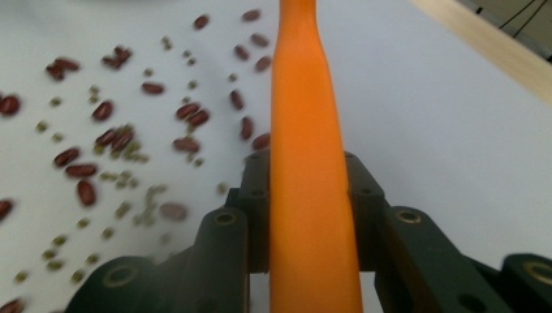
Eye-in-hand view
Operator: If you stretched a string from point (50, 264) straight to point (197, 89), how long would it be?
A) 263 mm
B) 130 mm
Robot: B
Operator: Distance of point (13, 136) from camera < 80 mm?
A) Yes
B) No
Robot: B
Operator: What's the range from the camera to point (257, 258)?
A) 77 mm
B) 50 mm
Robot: A
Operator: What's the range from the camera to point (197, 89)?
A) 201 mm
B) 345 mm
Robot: A
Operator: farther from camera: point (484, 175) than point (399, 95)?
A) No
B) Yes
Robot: A
